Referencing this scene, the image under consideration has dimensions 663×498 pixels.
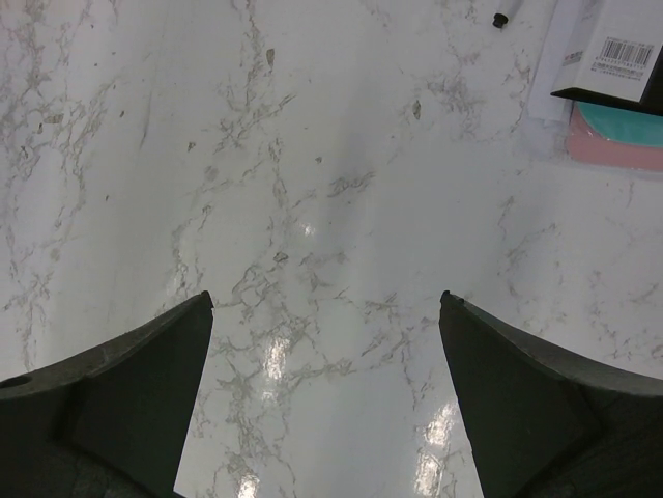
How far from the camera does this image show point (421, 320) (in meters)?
0.289

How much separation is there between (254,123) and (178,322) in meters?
0.247

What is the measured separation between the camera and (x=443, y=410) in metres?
0.285

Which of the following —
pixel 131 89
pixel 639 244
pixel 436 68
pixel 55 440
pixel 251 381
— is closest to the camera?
pixel 55 440

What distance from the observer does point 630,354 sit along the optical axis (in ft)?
0.821

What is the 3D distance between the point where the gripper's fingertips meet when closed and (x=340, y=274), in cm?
15.9

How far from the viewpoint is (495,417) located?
101 mm

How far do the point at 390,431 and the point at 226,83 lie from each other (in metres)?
0.306

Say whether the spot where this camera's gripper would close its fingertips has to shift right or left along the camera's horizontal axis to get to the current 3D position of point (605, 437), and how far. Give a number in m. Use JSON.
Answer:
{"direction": "right", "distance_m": 0.044}

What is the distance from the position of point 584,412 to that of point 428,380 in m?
0.234

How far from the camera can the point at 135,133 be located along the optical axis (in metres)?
0.368

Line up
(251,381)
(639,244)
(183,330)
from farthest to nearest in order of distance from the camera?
(251,381), (639,244), (183,330)

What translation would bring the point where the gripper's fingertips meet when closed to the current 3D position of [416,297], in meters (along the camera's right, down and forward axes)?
(0.064, 0.013, 0.141)

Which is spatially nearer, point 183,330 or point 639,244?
point 183,330

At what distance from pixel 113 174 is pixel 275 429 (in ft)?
0.889

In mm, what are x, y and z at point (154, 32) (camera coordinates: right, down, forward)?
(-158, -196, 362)

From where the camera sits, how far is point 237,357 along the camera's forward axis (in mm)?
335

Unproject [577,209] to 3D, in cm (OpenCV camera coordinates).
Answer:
(16.0, -2.6, 25.9)

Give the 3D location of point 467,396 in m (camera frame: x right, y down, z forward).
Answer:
(0.042, 0.044, 0.121)

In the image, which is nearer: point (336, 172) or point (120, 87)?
point (336, 172)

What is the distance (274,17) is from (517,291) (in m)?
0.281

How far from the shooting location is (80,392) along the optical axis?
7.1 centimetres

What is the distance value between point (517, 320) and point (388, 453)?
13.4cm

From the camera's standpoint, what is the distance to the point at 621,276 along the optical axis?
0.825 ft

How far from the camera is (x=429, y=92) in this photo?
0.288 metres

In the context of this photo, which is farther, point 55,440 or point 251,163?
point 251,163

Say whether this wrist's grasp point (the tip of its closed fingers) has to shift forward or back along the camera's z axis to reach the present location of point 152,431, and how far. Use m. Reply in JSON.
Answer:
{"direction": "back", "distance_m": 0.049}
